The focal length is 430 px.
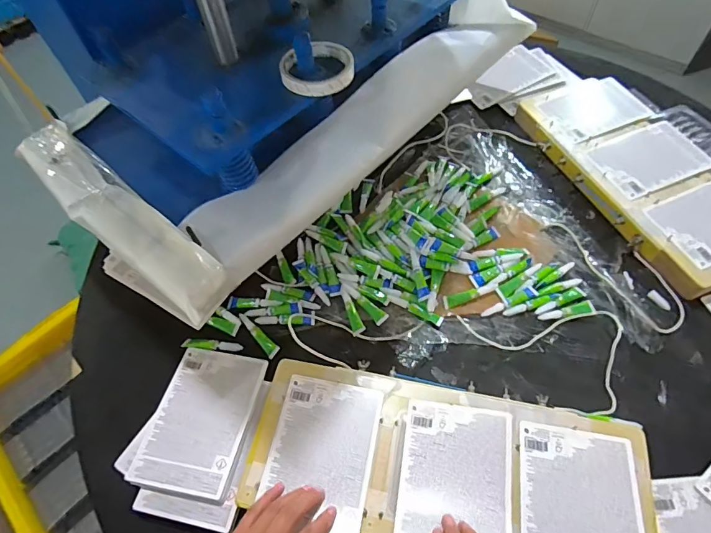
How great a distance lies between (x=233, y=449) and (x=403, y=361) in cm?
23.6

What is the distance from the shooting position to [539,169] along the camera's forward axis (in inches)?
29.20

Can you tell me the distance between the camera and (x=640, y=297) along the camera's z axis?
0.599 meters

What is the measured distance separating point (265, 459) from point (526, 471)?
11.20 inches

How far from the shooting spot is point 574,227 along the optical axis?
66.6cm

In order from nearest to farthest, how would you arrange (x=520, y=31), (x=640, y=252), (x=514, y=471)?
(x=514, y=471), (x=640, y=252), (x=520, y=31)

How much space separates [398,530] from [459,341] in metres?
0.243

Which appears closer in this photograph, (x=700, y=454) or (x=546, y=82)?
(x=700, y=454)

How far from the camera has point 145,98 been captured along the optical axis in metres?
0.537

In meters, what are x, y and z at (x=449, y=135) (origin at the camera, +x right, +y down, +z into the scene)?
(0.172, -0.239, 0.782)

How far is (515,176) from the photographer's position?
0.737m

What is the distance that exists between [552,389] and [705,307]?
0.844ft

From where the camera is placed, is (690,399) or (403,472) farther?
(690,399)

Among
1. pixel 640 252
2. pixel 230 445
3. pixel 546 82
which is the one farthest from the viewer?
pixel 546 82

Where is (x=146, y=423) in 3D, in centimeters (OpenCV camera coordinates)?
(-25.9, 19.4, 52.9)

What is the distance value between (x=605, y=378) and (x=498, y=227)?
252 millimetres

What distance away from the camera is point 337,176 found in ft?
1.770

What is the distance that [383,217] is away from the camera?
66.7 cm

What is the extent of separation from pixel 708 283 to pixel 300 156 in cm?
56.6

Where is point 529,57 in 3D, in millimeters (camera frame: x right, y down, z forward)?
(350, -420, 858)

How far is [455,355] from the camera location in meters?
0.571

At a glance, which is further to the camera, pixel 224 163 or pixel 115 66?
pixel 115 66

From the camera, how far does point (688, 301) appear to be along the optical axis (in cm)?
59.0
